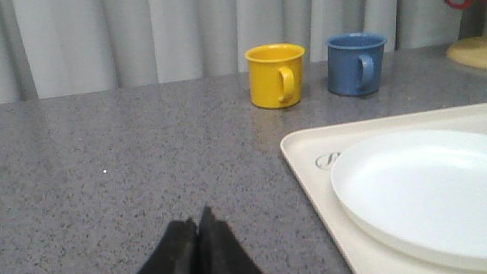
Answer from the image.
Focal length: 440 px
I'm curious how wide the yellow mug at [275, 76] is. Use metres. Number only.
0.067
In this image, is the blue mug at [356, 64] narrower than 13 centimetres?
Yes
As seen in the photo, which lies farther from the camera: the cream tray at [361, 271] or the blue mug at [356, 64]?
blue mug
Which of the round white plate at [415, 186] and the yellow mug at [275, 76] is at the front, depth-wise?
round white plate
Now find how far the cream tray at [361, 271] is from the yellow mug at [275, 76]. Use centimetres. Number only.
31.2
